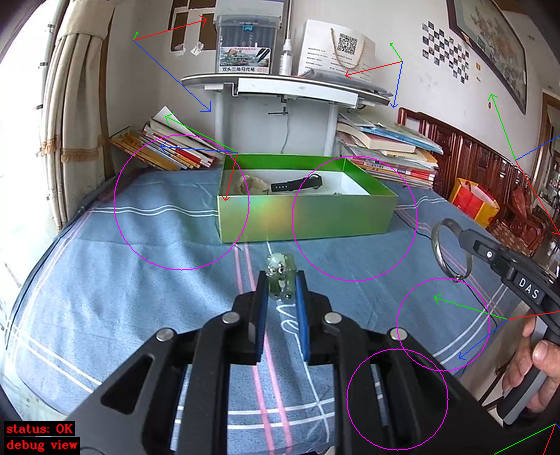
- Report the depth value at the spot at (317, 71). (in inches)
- The estimated depth of the spot at (317, 71) from the camera is 15.4 in.
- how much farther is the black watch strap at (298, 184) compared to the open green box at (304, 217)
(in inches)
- How much farther the black watch strap at (298, 184) is than the open green box at (304, 217) from the camera: 6.0 in.
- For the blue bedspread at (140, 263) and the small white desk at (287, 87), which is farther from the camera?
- Between the blue bedspread at (140, 263) and the small white desk at (287, 87), the more distant from the lens is the small white desk.
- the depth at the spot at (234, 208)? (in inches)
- The photo places the spot at (234, 208) at a depth of 10.5 in.
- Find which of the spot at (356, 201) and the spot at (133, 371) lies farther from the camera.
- Of the two, the spot at (356, 201) and the spot at (133, 371), the farther is the spot at (356, 201).
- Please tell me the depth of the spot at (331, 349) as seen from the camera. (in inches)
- The spot at (331, 349) sits 2.6 in from the camera.
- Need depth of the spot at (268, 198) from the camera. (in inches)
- The spot at (268, 198) lies at roughly 10.5 in from the camera.
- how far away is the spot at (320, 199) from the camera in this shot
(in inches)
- The z-distance from the camera to the spot at (320, 199) is 11.1 in.
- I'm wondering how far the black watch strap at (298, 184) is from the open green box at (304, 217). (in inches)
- The open green box at (304, 217) and the black watch strap at (298, 184) are 6.6 in apart.
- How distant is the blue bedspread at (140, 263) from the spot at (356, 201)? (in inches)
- The distance from the spot at (356, 201) to the blue bedspread at (140, 263) is 12.3 in.
